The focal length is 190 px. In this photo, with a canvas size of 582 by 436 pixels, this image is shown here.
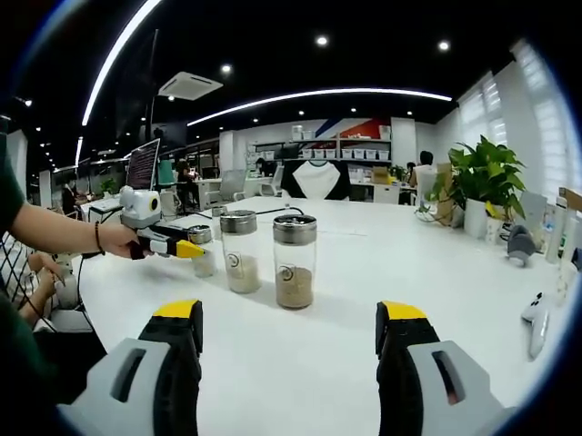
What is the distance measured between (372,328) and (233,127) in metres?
6.26

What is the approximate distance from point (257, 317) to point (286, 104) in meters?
5.41

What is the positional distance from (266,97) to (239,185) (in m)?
2.27

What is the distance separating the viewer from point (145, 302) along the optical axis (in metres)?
0.22

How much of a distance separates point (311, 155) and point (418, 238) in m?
4.93

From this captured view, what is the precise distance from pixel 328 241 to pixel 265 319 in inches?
12.17

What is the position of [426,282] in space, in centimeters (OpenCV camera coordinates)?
(24.9, 11.7, 26.7)

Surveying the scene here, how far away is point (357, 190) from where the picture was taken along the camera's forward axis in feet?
10.77

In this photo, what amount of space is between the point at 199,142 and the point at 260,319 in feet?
21.63

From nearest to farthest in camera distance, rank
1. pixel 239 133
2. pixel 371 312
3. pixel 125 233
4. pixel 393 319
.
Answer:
pixel 393 319, pixel 371 312, pixel 125 233, pixel 239 133

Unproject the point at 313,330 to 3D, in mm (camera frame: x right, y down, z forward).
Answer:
(29, 135, 201)

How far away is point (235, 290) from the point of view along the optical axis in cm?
27.6

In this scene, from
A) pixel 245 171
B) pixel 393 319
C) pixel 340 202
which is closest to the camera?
pixel 393 319

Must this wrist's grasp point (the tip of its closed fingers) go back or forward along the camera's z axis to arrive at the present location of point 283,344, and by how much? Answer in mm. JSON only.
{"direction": "forward", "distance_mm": 52}

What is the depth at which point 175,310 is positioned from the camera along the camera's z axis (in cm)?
8.4

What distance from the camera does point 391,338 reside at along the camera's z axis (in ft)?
0.21

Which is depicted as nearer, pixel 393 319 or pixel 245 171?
pixel 393 319

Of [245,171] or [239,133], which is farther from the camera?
[239,133]

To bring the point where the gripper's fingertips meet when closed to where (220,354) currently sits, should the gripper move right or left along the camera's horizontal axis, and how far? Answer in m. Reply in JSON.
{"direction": "left", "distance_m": 0.085}

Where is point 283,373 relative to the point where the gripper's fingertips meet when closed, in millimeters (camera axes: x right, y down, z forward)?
(-17, 96, 13)

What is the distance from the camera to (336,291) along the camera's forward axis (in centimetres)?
27.9

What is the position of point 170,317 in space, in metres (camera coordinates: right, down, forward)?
(-0.062, 0.052, 0.076)

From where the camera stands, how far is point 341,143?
4750 millimetres

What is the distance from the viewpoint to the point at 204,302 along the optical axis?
0.25 meters

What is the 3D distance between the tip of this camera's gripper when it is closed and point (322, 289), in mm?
175

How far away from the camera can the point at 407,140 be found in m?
3.98

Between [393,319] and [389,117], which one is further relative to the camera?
[389,117]
